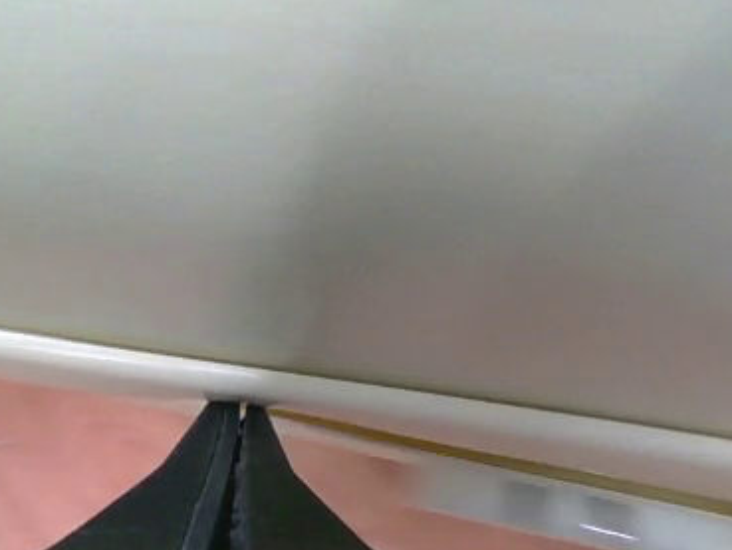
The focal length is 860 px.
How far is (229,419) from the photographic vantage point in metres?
0.128

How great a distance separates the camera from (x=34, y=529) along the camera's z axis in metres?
0.281

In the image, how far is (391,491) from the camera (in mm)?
270

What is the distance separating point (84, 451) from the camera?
11.42 inches

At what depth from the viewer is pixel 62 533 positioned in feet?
0.917
